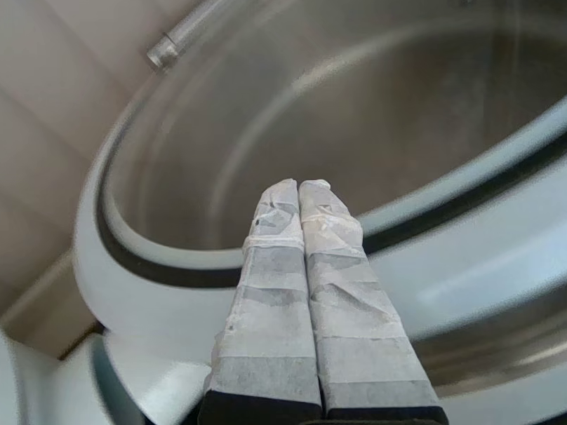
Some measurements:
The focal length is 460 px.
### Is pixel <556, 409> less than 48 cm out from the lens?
yes

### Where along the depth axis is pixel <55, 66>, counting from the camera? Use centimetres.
39.0

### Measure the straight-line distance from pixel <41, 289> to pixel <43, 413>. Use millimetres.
231

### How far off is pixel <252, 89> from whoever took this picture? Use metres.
0.380

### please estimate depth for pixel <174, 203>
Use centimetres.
32.1

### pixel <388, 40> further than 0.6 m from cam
no

